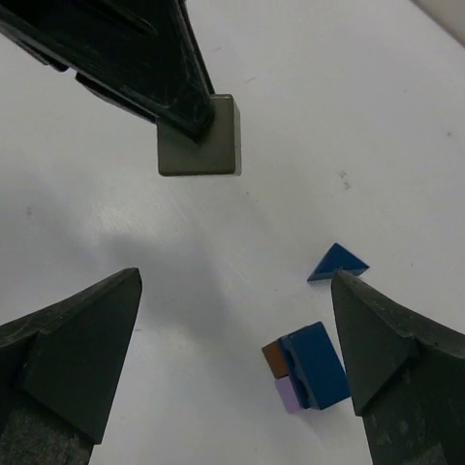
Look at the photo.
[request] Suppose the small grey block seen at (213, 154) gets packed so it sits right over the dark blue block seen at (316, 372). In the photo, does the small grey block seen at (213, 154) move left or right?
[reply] right
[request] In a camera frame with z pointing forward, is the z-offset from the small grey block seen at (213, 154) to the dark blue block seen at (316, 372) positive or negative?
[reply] positive
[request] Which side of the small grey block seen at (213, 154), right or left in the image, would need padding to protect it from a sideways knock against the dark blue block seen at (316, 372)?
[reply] right
